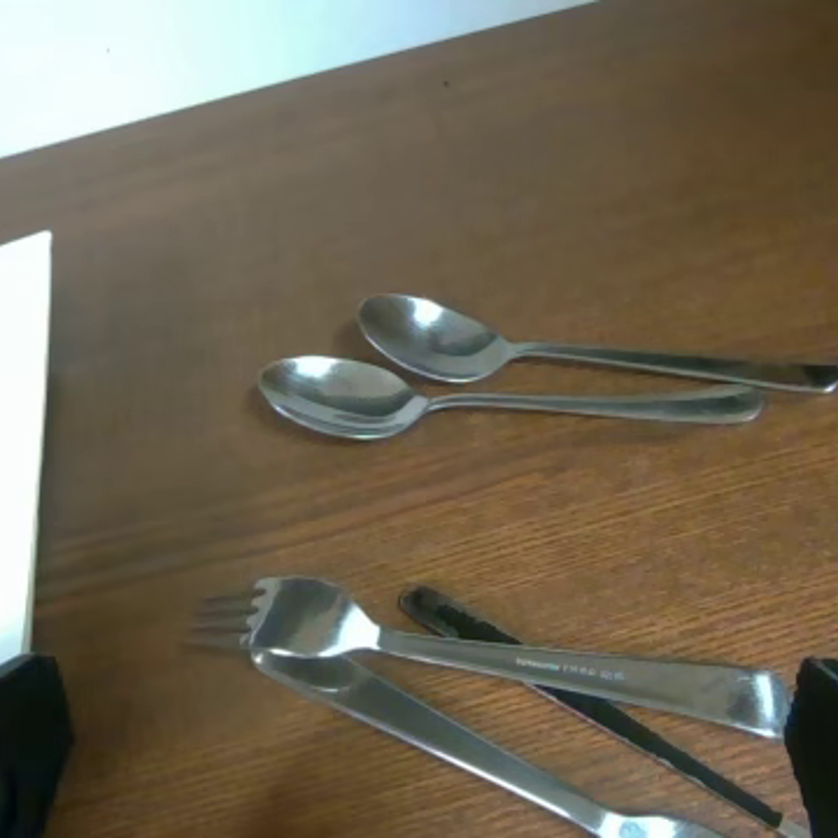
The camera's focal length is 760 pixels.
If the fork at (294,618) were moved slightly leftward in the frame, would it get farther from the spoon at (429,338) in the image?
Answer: yes
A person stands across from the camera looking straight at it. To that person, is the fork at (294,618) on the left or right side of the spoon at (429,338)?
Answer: right
